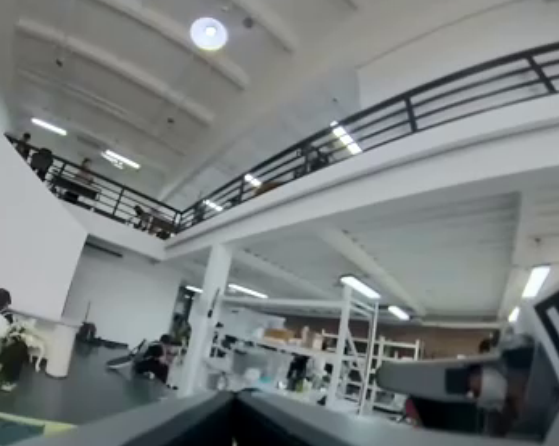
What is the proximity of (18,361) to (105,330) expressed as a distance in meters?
3.987

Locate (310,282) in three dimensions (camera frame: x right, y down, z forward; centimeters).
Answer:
(73.0, 134.9, 553.0)

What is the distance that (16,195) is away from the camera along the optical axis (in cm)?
212.5

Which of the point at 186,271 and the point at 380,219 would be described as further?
the point at 186,271

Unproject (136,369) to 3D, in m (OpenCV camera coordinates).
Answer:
(-2.415, 2.480, 3.177)

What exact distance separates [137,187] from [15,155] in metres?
5.476

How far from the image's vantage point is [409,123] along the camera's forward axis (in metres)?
2.278

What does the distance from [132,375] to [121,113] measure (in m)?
6.440

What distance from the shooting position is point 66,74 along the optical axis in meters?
4.307

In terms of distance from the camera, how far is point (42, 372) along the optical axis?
1691 mm

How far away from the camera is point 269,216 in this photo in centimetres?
287.3

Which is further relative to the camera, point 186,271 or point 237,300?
point 186,271

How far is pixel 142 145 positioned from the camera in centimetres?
692.0

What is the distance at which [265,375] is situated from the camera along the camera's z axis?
84.97 inches

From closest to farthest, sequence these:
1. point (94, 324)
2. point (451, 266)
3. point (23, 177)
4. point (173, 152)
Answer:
point (23, 177) < point (451, 266) < point (94, 324) < point (173, 152)

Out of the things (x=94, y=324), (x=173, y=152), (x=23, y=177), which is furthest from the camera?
(x=173, y=152)

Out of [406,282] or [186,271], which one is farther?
[186,271]

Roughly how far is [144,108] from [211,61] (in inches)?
93.90

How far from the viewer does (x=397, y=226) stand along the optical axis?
278.7 centimetres

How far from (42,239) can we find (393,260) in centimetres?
504.8

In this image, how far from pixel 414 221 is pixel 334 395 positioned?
1983 mm

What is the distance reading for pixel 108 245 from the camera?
192.07 inches

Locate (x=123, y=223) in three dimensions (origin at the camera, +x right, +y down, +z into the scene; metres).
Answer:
(-3.433, -0.116, 4.730)
